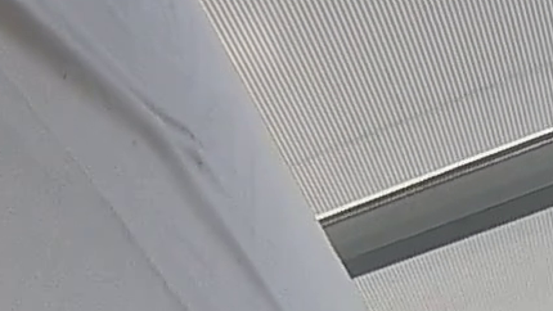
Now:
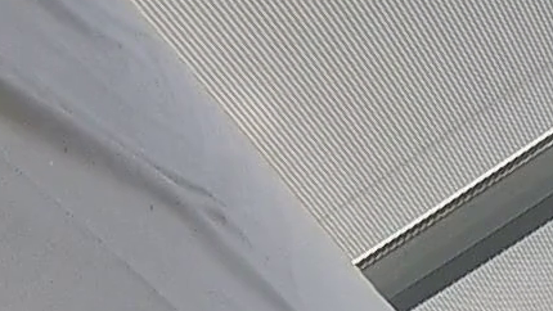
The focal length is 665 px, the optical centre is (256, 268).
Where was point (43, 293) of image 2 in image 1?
[23, 210]
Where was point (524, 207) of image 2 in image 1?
[498, 197]
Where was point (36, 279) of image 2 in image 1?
[20, 195]
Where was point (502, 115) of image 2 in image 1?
[498, 104]
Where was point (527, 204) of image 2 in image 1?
[502, 196]
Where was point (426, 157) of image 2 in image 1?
[416, 128]
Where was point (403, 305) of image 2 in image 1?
[358, 268]
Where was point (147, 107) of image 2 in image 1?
[154, 34]
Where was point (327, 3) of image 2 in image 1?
out of view
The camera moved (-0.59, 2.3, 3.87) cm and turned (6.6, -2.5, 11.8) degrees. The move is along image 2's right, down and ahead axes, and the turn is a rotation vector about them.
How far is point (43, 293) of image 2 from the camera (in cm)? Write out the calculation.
Match in image 1: (23, 210)
Lens distortion: too large to triangulate
Depth by eye: about 35.3 cm
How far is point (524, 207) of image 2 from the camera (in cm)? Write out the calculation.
Match in image 1: (498, 197)
Lens distortion: too large to triangulate
Depth by eye: about 135.3 cm
